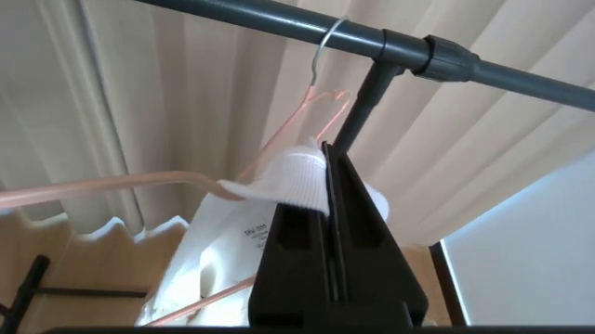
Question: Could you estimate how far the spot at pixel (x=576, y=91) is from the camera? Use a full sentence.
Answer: The range from the camera to the spot at pixel (x=576, y=91) is 280 mm.

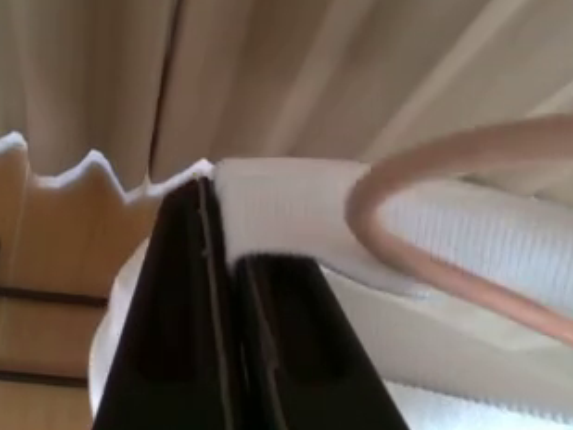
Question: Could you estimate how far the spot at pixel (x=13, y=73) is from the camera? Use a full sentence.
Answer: The range from the camera to the spot at pixel (x=13, y=73) is 942 mm.

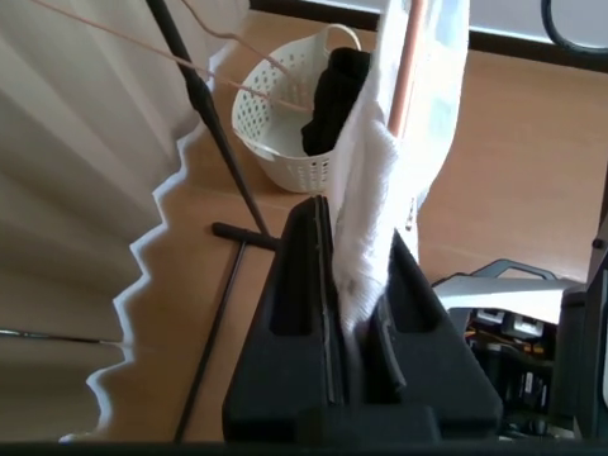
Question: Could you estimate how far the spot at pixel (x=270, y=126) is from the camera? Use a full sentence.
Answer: The range from the camera to the spot at pixel (x=270, y=126) is 1406 mm.

